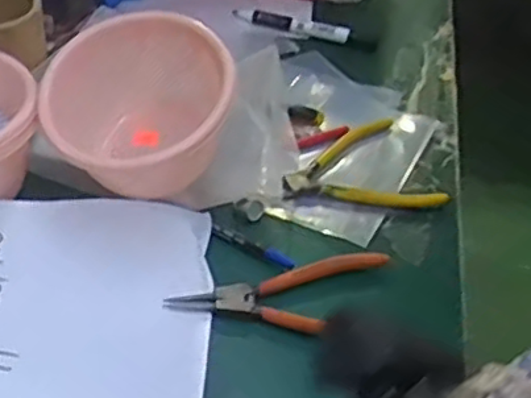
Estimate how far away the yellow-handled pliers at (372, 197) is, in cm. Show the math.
Edges: (283, 182), (450, 195)
Physical span parallel to the image plane: about 15.0 cm
Apparent span = sqrt((450 - 283)^2 + (195 - 182)^2) = 168 px
Focal length: about 750 px
Distance from the camera = focal length * physical span / apparent span = 750 * 15.0 / 168 = 67.0 cm
